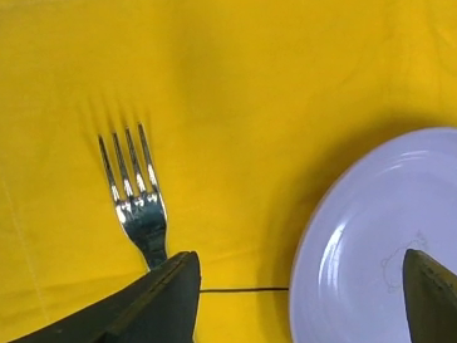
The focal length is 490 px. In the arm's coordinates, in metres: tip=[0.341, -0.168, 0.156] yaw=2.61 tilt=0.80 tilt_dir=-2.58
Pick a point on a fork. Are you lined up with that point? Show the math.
Fork: at (141, 211)
Spot straight below the gripper: (196, 196)
Offset right in the image: about -0.031 m
Offset up in the image: about -0.005 m
Image right, in the arm's axes = (cos(yaw), sin(yaw)) = (cos(2.61), sin(2.61)) = (-0.862, 0.507)
Image up, in the arm's axes = (-sin(yaw), cos(yaw)) = (-0.507, -0.862)
Move = offset right * image right + offset up * image up = -0.031 * (-0.862, 0.507) + (-0.005) * (-0.507, -0.862) = (0.029, -0.011) m
Target = tip + move = (0.341, -0.168) + (0.029, -0.011) = (0.370, -0.179) m
Distance to move = sqrt(0.029^2 + (-0.011)^2) = 0.031 m
Lined up (within 0.02 m)? 0.031 >= 0.02, so no
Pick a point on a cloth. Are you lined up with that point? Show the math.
Cloth: at (274, 37)
Spot straight below the gripper: (196, 196)
Offset right in the image: about 0.045 m
Offset up in the image: about 0.086 m
Image right, in the arm's axes = (cos(yaw), sin(yaw)) = (cos(2.61), sin(2.61)) = (-0.862, 0.507)
Image up, in the arm's axes = (-sin(yaw), cos(yaw)) = (-0.507, -0.862)
Move = offset right * image right + offset up * image up = 0.045 * (-0.862, 0.507) + 0.086 * (-0.507, -0.862) = (-0.082, -0.051) m
Target = tip + move = (0.341, -0.168) + (-0.082, -0.051) = (0.259, -0.219) m
Distance to move = sqrt((-0.082)^2 + (-0.051)^2) = 0.097 m
Lined up (within 0.02 m)? 0.097 >= 0.02, so no
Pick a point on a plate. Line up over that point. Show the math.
Plate: at (438, 192)
Spot straight below the gripper: (196, 196)
Offset right in the image: about 0.165 m
Offset up in the image: about -0.010 m
Image right, in the arm's axes = (cos(yaw), sin(yaw)) = (cos(2.61), sin(2.61)) = (-0.862, 0.507)
Image up, in the arm's axes = (-sin(yaw), cos(yaw)) = (-0.507, -0.862)
Move = offset right * image right + offset up * image up = 0.165 * (-0.862, 0.507) + (-0.010) * (-0.507, -0.862) = (-0.137, 0.092) m
Target = tip + move = (0.341, -0.168) + (-0.137, 0.092) = (0.204, -0.076) m
Distance to move = sqrt((-0.137)^2 + 0.092^2) = 0.165 m
Lined up to begin with (within 0.02 m)? 0.165 >= 0.02, so no
